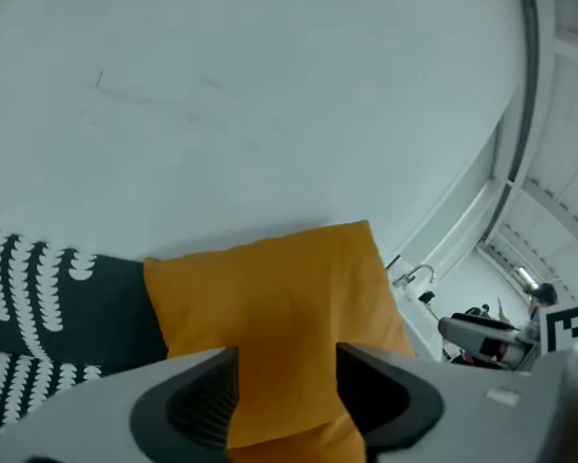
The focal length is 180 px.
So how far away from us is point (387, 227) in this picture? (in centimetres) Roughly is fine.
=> 67 centimeters
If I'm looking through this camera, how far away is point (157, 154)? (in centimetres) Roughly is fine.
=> 24 centimeters
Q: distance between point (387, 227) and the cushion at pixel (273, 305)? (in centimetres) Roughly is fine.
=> 60 centimeters
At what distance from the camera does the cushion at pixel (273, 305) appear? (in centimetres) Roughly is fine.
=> 24 centimeters
